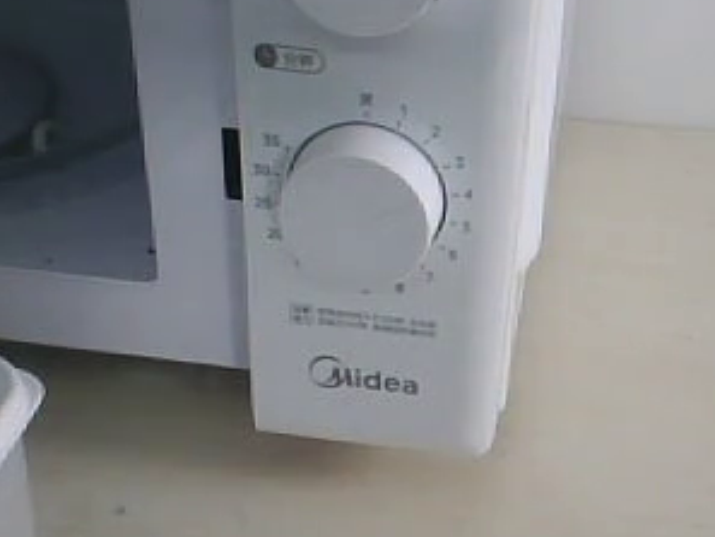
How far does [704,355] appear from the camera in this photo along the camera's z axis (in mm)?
469

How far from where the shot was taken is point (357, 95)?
1.063 ft

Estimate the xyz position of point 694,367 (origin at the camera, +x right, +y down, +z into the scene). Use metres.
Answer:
(0.134, 0.039, 0.462)

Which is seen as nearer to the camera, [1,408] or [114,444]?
[1,408]

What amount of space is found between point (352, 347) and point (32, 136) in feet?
0.673

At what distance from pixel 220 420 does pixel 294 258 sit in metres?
0.102

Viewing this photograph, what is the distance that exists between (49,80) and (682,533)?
0.338 meters

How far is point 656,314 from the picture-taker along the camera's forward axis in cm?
49.5

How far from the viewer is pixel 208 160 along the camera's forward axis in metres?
0.377

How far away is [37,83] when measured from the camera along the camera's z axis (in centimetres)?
54.5

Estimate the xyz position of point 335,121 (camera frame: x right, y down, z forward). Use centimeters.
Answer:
(-0.6, -4.0, 33.0)

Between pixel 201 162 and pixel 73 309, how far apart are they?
87 millimetres

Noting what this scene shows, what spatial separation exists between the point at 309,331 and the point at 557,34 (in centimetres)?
12.5

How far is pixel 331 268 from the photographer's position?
13.43 inches

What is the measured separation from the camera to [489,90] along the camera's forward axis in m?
0.318

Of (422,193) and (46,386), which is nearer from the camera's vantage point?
(422,193)

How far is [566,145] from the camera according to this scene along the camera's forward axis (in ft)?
2.101

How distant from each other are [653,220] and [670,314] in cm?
8.4

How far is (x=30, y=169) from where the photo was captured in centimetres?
48.8

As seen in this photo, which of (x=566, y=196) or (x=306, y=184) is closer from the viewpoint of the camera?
(x=306, y=184)

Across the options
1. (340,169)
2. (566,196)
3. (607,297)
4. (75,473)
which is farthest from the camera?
(566,196)

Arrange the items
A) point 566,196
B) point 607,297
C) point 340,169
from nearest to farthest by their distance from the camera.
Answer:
1. point 340,169
2. point 607,297
3. point 566,196

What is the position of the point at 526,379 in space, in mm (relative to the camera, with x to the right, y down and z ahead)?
(65, 43, 455)
